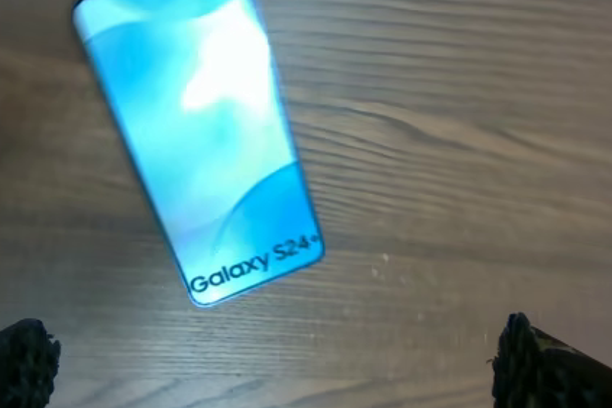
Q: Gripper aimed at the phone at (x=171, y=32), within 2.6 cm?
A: No
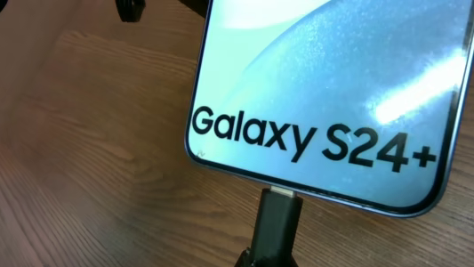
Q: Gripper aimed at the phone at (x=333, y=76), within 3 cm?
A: No
